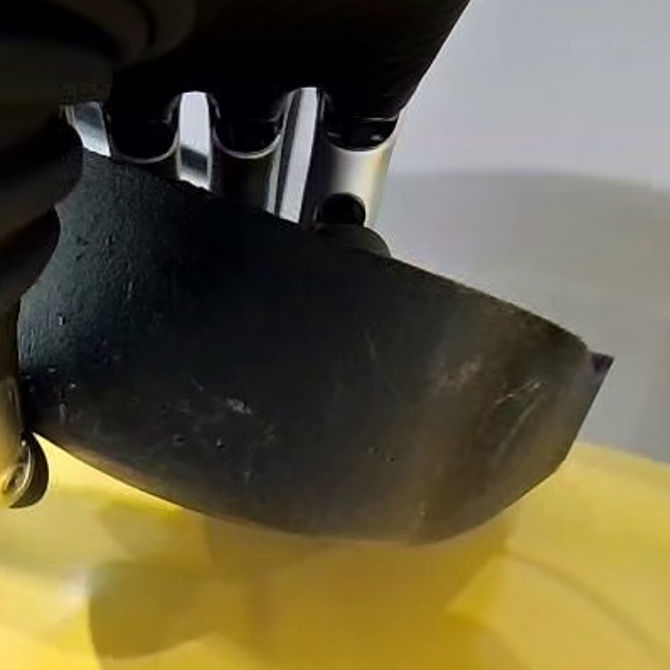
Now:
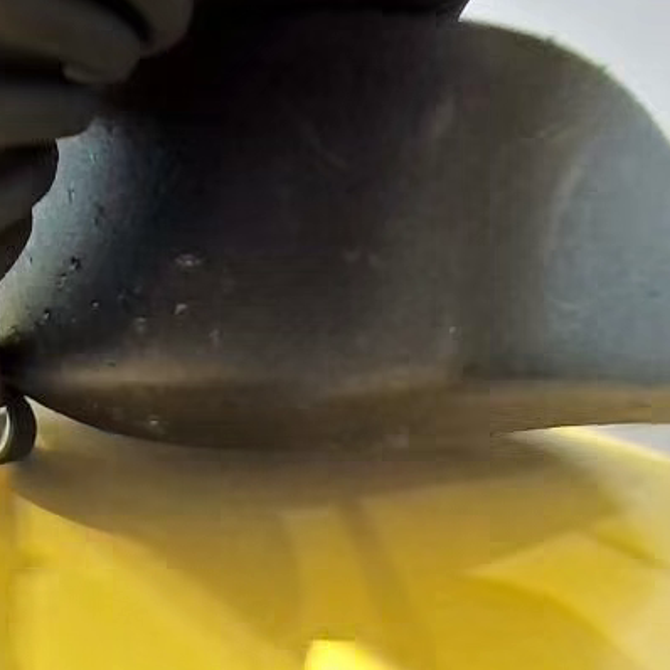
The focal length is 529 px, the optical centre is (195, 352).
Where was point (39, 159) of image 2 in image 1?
on the gripper
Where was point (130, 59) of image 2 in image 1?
on the gripper
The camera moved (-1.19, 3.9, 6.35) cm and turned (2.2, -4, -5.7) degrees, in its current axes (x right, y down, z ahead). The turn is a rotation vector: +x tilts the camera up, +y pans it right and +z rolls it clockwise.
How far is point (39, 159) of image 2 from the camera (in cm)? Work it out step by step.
Same point in image 1: it moves with the camera, so can't triangulate
Depth ≈ 6.3 cm
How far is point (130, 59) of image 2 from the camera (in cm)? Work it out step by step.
Same point in image 1: it moves with the camera, so can't triangulate
Depth ≈ 5.7 cm
